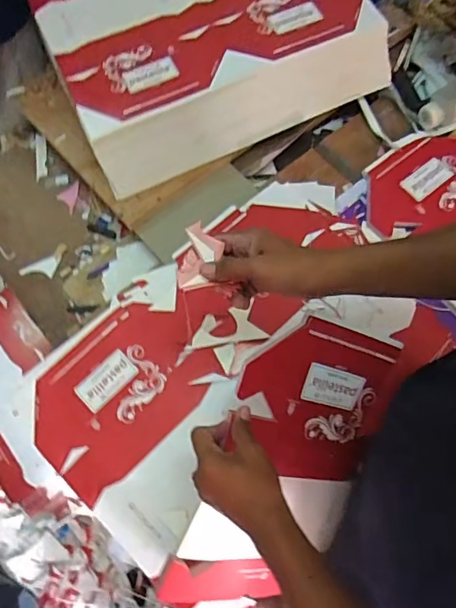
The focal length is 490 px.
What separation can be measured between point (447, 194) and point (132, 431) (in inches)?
25.48

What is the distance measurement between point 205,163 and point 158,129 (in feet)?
0.322

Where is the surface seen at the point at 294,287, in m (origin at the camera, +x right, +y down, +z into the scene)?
(0.069, -0.013, 0.511)

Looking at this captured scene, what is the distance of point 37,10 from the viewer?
961mm

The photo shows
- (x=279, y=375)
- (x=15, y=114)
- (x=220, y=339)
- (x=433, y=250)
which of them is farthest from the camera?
(x=15, y=114)

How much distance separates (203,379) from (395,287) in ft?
1.004

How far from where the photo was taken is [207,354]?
0.716 metres

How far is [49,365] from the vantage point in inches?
29.10

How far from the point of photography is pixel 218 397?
0.696 meters

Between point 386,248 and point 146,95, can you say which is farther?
point 146,95

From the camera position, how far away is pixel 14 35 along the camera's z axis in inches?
48.36

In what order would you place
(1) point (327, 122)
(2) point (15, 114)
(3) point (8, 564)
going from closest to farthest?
(1) point (327, 122), (2) point (15, 114), (3) point (8, 564)

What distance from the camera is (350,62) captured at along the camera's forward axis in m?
0.917

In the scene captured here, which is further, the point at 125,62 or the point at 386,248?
the point at 125,62

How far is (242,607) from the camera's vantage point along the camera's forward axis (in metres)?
0.632

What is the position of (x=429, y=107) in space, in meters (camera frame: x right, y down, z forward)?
(0.356, -0.338, 0.901)

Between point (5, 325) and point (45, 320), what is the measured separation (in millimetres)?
623

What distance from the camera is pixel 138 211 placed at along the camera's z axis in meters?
0.859

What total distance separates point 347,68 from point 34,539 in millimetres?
1370

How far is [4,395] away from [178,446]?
2.690 ft

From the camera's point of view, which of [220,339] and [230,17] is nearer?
[220,339]

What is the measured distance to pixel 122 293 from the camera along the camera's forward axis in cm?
80.6

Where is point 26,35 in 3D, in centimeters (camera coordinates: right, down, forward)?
(-47.1, -61.6, 123.6)
